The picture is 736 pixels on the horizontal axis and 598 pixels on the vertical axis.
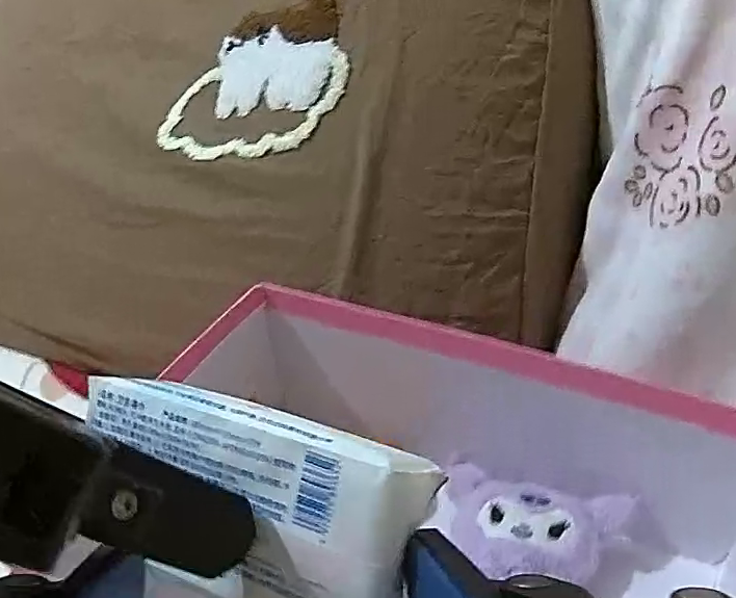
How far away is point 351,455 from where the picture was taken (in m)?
0.117

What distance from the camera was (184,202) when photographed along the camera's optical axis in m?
0.472

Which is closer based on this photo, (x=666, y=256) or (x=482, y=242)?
(x=666, y=256)

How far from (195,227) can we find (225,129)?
2.51 inches

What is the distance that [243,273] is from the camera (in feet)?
1.471

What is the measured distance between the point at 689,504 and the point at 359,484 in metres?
0.294

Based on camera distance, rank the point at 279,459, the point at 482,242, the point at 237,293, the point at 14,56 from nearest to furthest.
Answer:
the point at 279,459 → the point at 482,242 → the point at 237,293 → the point at 14,56

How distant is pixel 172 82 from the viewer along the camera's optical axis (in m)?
0.509

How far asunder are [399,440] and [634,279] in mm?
155

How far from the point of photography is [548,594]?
92mm

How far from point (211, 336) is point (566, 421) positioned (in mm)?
178

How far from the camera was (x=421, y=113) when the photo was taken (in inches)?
15.68

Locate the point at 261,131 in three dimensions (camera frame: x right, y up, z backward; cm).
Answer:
(-6.1, 9.9, -44.9)

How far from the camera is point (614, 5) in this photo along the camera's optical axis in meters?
0.372

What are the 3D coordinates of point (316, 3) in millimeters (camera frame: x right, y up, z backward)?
(-27, 174, -436)

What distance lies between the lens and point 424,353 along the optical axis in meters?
0.381

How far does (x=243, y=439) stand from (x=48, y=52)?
585 millimetres

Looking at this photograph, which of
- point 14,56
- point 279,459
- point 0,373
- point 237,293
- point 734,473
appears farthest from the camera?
point 14,56

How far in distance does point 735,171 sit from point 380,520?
0.878 ft

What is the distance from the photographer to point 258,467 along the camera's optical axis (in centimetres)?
12.0

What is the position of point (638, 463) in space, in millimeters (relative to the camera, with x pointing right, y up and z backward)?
(131, -75, -352)

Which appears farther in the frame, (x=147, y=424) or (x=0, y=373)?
(x=0, y=373)

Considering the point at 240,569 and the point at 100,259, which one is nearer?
the point at 240,569
